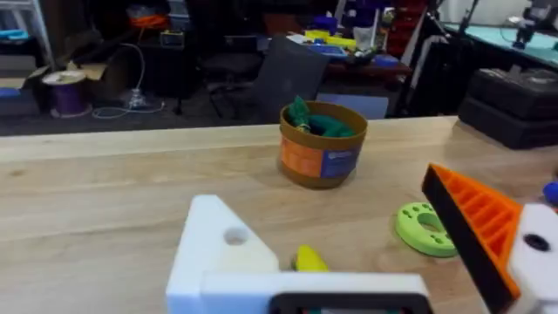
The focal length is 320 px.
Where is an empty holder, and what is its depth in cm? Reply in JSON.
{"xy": [318, 161], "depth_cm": 46.8}
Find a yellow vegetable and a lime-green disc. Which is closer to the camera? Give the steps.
Yellow vegetable: pixel (310, 260), depth: about 34.9 cm
Lime-green disc: pixel (428, 228), depth: about 44.3 cm
Comparison: 34.9 < 44.3
Closer: yellow vegetable
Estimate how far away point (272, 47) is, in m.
1.527
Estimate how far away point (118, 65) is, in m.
2.764
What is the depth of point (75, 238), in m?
0.384
